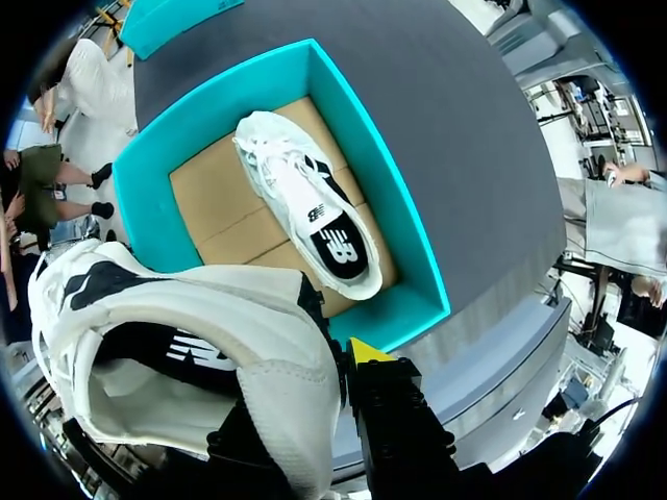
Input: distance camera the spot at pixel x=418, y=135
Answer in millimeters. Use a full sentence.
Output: From the lens, the spot at pixel x=418, y=135 is about 329 mm away.
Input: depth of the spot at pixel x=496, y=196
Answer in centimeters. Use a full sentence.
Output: In camera coordinates, the spot at pixel x=496, y=196 has a depth of 36.5 cm.
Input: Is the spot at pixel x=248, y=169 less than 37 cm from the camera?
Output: Yes
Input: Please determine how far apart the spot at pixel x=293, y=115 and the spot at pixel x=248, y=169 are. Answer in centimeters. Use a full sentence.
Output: As the crow flies, the spot at pixel x=293, y=115 to the spot at pixel x=248, y=169 is 13.0 cm.
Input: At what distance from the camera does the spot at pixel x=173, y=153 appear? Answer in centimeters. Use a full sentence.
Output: Looking through the camera, the spot at pixel x=173, y=153 is about 24.3 cm away.
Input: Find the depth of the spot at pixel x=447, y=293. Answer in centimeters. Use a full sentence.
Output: In camera coordinates, the spot at pixel x=447, y=293 has a depth of 38.3 cm.
